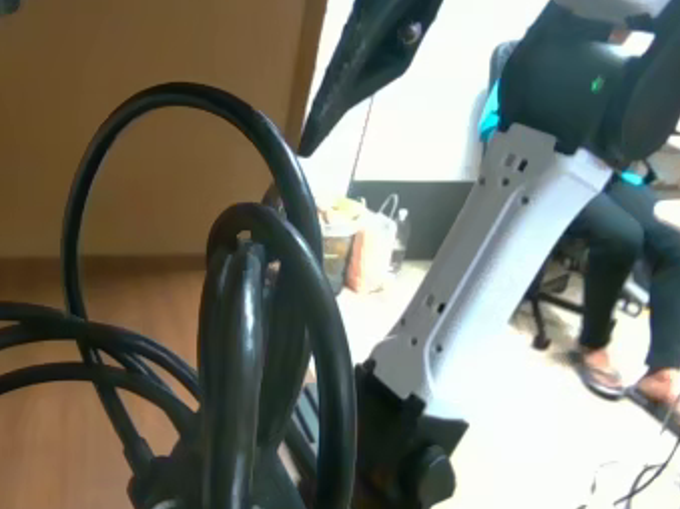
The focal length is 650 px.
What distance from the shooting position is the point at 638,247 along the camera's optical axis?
6.945 feet

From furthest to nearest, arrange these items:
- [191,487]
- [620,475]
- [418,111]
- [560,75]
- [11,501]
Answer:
[418,111], [620,475], [11,501], [560,75], [191,487]

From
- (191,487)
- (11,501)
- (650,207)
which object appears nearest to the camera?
(191,487)

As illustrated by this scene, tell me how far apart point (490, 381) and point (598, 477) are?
0.467m

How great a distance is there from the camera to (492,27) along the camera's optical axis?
2739 millimetres

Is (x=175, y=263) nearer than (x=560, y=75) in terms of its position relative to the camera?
No

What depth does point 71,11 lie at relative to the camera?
30.01 inches

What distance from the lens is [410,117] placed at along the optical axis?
2.809 m

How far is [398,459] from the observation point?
466 millimetres

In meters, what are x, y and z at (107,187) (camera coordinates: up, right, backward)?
(0.095, -0.329, -0.885)

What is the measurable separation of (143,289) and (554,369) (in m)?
1.988

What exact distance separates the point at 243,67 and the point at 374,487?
1.962ft

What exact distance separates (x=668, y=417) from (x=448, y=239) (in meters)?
2.120

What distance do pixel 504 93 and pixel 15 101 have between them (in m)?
0.635

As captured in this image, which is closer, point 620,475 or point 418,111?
point 620,475

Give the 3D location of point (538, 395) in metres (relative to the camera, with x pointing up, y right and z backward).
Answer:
(-0.482, 0.664, -2.354)

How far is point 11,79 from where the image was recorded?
0.776 meters

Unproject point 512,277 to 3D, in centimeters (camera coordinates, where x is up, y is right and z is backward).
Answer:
(-1.5, 11.1, -45.0)

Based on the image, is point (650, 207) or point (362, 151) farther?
point (362, 151)

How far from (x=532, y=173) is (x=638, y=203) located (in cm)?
193.1

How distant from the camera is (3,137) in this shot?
31.68 inches

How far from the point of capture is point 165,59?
32.69 inches

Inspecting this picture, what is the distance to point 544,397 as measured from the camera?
234.8 cm
